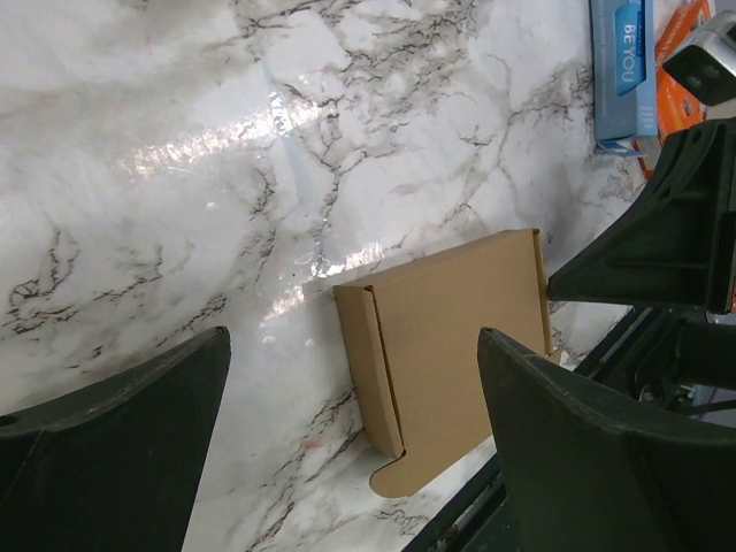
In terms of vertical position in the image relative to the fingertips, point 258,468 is further down.
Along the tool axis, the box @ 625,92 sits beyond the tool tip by 249 millimeters.
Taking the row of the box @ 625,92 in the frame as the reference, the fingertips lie below it.
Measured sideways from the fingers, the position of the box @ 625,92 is 201 millimeters right.
